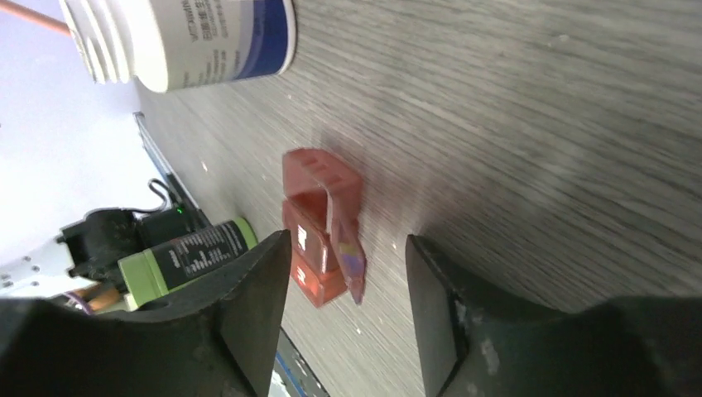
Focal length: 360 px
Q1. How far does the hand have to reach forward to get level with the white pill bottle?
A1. 53 mm

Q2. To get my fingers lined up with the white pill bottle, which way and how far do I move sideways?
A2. Left 65 mm

